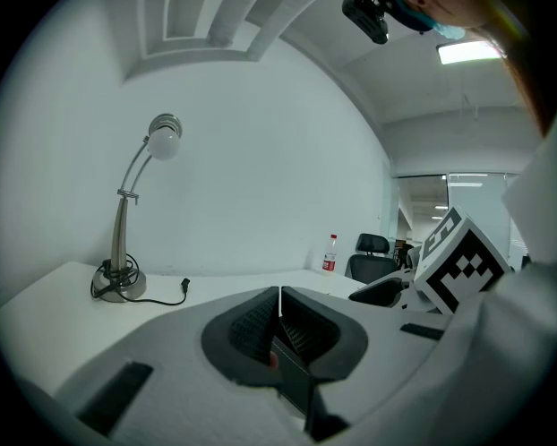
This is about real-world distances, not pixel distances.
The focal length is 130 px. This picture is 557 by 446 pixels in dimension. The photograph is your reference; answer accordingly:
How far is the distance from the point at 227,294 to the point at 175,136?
408 mm

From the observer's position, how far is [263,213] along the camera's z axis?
584mm

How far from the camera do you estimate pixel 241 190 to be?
1.705 ft

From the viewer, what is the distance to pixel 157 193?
35.4 cm

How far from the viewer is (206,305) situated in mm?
70

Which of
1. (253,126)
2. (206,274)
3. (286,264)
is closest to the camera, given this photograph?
(206,274)

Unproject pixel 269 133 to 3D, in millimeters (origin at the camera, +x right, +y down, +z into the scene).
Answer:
(-44, -416, 563)

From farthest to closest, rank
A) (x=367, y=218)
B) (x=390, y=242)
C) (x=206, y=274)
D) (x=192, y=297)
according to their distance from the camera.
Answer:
(x=390, y=242), (x=367, y=218), (x=206, y=274), (x=192, y=297)

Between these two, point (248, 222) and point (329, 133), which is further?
point (329, 133)

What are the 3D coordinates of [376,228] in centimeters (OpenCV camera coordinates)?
(121.2, 7.4, 146.2)

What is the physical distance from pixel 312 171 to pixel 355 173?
0.56 m

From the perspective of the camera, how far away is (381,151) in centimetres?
156.5

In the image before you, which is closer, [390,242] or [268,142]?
[268,142]

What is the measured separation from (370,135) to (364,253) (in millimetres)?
1410

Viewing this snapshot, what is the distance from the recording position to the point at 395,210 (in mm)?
1875

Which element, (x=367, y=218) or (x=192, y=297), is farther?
(x=367, y=218)

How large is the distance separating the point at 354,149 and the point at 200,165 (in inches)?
47.75

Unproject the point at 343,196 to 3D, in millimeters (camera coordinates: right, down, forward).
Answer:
(482, -196, 938)

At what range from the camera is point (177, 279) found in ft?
1.19

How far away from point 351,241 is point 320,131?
0.89 metres

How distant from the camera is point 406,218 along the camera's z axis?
12.300 feet

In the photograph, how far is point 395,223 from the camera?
6.250 feet

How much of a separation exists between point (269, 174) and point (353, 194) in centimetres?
79.5
